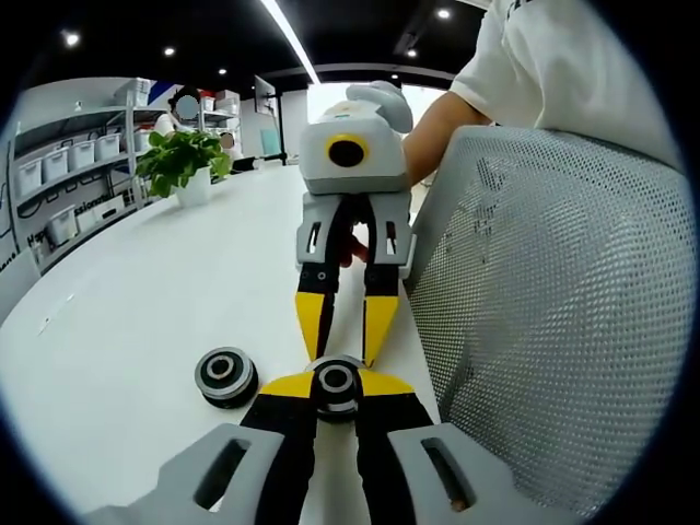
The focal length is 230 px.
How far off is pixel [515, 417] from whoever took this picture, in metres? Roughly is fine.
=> 0.08 m.
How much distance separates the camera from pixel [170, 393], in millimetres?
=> 116 mm.
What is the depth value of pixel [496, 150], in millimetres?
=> 167 mm.
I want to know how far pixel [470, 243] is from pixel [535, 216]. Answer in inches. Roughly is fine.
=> 3 in.
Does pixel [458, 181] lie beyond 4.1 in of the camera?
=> Yep.
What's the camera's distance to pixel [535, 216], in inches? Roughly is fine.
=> 5 in.
